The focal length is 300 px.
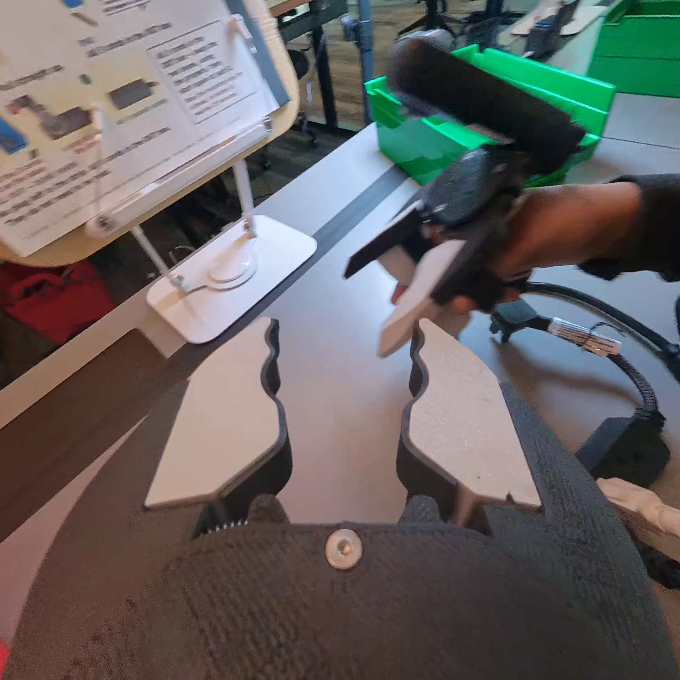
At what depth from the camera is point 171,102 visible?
0.937 feet

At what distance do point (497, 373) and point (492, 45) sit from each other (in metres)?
0.763

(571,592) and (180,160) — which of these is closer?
(571,592)

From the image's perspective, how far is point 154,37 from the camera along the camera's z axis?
269mm

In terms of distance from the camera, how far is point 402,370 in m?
0.321

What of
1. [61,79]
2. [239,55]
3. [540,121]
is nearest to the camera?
[540,121]

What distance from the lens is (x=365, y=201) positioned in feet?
1.635

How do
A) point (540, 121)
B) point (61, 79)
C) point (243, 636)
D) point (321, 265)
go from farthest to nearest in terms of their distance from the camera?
point (321, 265)
point (61, 79)
point (540, 121)
point (243, 636)

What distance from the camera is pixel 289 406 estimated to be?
320 millimetres

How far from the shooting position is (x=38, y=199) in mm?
247

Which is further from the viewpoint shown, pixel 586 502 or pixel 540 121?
pixel 540 121

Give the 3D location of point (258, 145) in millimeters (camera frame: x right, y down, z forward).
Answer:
(-91, -219, 345)

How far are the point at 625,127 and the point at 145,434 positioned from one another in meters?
0.760

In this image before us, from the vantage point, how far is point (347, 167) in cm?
56.8

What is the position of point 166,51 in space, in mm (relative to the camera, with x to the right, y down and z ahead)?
(-155, -258, 276)

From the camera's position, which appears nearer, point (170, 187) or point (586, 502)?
point (586, 502)

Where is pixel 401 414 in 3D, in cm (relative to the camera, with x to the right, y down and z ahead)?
(6.0, 7.3, 29.5)

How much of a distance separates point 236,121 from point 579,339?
40.0 centimetres

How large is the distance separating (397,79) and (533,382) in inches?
10.68

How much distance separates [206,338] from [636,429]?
42.9cm

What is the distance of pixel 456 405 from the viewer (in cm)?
8.2

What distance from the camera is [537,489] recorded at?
6.2 centimetres

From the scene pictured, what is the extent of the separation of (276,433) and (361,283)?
1.122 feet
